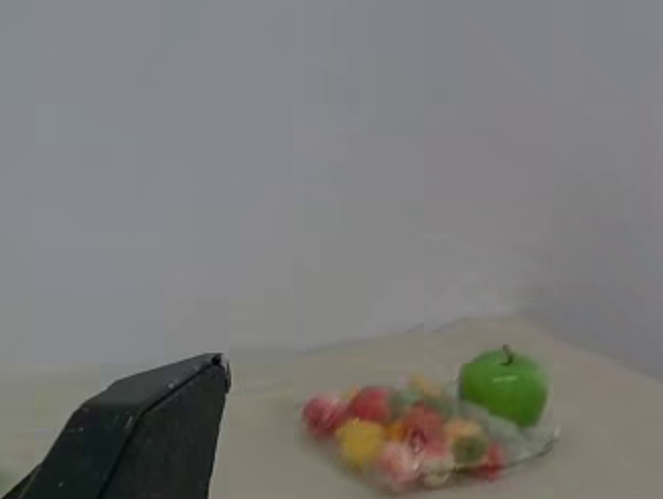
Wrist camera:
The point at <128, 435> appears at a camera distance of 7.5 centimetres.
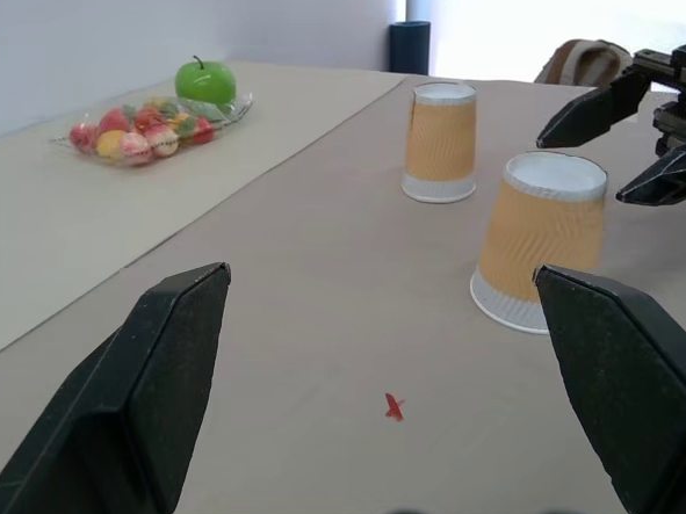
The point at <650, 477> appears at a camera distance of 6.5 centimetres.
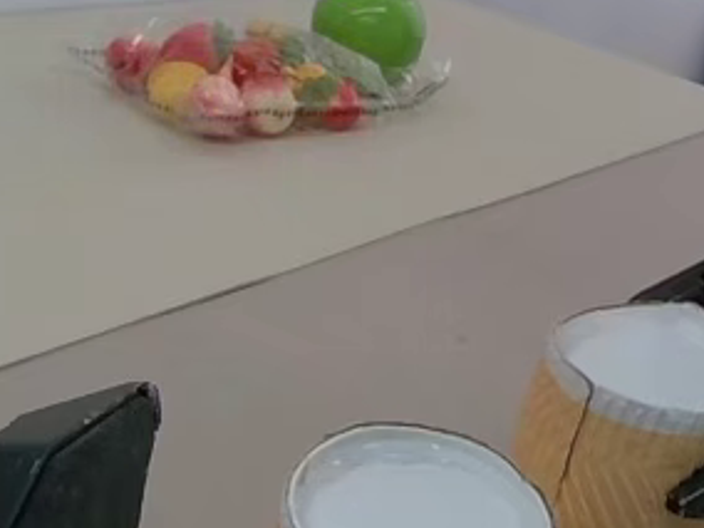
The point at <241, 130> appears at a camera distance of 57.2 centimetres.
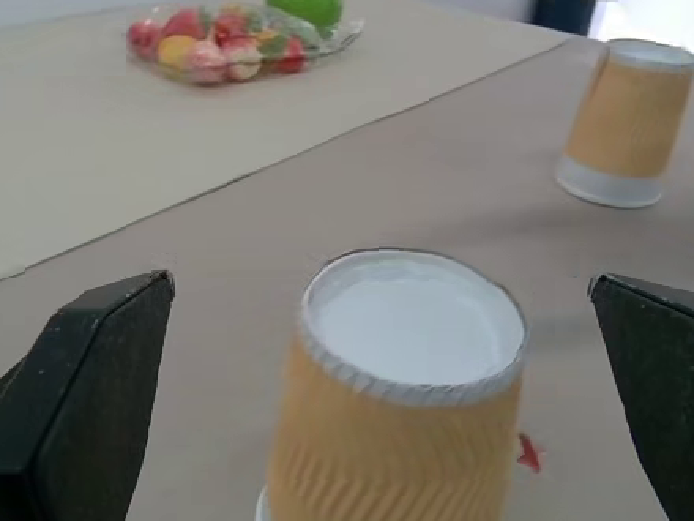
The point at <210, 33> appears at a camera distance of 51.0 centimetres.
